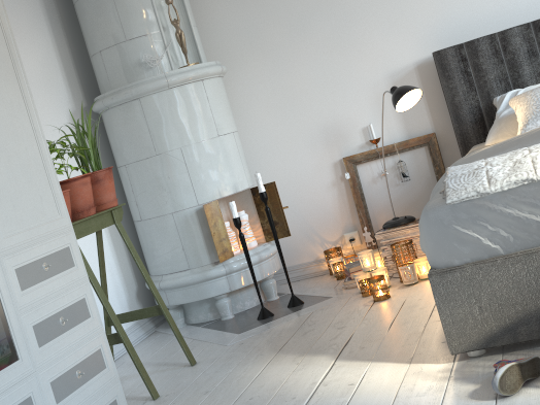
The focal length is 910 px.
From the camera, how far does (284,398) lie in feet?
10.5

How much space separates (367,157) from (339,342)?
5.60ft

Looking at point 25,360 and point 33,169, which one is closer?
point 25,360

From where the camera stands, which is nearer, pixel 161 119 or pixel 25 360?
pixel 25 360

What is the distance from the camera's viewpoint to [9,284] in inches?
110

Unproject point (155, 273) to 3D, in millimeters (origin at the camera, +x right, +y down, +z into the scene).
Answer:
(-630, 390, 4972)

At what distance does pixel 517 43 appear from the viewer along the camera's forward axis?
477 cm

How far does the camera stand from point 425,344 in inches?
133

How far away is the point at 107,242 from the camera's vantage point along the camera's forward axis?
4.98 meters

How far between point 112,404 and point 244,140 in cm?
251

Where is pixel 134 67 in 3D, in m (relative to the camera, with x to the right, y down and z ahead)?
(-0.72, -0.71, 4.78)

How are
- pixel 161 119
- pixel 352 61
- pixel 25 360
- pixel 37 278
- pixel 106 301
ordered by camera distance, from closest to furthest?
pixel 25 360
pixel 37 278
pixel 106 301
pixel 161 119
pixel 352 61

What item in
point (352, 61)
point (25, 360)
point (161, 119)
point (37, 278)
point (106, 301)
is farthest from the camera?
point (352, 61)

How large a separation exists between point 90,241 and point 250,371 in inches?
59.2

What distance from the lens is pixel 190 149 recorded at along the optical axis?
4771 millimetres

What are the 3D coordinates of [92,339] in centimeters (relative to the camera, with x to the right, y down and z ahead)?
(-62, 48, 317)

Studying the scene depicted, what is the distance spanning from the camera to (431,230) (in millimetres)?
3012

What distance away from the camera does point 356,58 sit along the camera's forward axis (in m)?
5.17

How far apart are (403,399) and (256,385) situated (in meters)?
0.76

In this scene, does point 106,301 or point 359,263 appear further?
point 359,263

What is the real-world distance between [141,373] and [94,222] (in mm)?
689

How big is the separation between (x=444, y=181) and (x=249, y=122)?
8.13ft

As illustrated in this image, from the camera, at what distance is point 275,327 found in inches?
172
